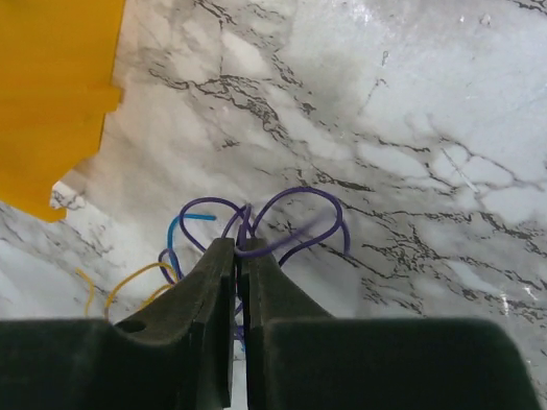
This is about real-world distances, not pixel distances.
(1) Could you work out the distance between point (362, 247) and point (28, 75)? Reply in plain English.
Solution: As the crow flies, point (362, 247) to point (28, 75) is 133 mm.
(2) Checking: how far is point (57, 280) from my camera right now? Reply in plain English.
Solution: Looking through the camera, point (57, 280) is about 237 mm away.
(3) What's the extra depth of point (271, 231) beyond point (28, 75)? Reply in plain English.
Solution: With point (28, 75) set to zero depth, point (271, 231) sits at 34 mm.
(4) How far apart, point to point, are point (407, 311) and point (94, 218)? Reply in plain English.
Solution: The distance from point (407, 311) to point (94, 218) is 156 mm.
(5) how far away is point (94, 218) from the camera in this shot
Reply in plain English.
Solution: As far as I can tell, point (94, 218) is 209 mm from the camera.
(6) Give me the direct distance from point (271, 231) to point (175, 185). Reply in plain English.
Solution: The Euclidean distance from point (271, 231) to point (175, 185) measures 49 mm.
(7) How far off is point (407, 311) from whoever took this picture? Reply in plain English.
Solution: The depth of point (407, 311) is 155 mm.
